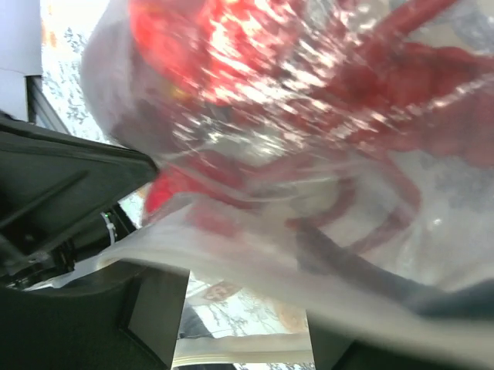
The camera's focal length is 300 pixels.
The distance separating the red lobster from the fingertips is 9 centimetres.
